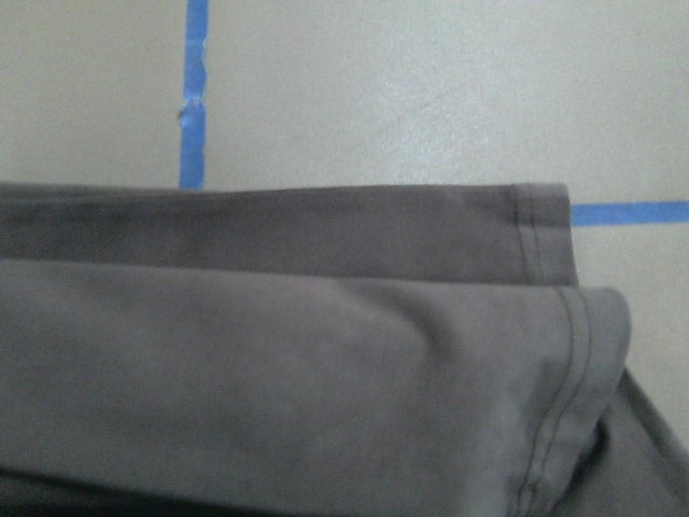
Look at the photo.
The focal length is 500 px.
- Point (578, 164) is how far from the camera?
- around 217 mm
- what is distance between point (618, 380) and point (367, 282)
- around 95 mm
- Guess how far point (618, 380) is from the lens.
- around 175 mm
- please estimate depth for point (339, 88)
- around 223 mm
